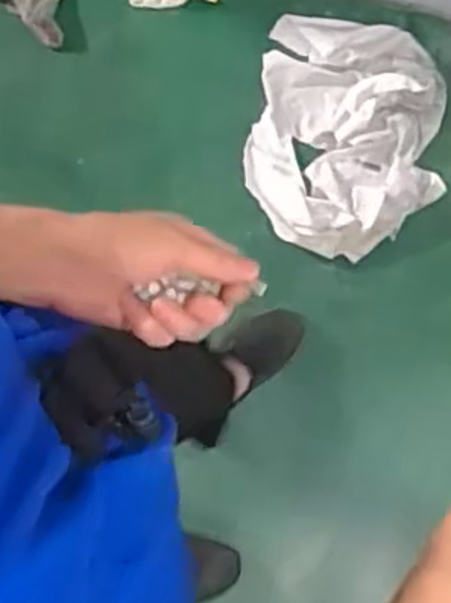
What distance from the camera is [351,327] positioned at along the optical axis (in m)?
1.440

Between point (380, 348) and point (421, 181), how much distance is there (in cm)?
27.1

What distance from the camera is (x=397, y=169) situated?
4.608 feet

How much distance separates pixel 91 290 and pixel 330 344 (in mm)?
969

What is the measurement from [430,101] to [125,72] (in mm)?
507

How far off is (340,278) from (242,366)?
0.732 ft

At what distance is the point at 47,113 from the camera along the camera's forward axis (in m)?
1.491

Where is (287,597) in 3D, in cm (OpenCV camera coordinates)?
(9.6, 44.0, 143.0)

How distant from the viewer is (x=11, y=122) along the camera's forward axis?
4.862 feet

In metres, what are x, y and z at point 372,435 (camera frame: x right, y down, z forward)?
(0.233, 0.207, 1.456)

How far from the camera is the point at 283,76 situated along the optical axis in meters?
1.470

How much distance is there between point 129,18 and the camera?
152.0cm

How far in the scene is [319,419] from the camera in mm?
1455

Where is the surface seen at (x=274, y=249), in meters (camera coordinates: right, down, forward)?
(0.076, -0.081, 1.412)

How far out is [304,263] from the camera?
1.413 m

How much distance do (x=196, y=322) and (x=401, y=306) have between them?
3.126 feet

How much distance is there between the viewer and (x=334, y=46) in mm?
1460
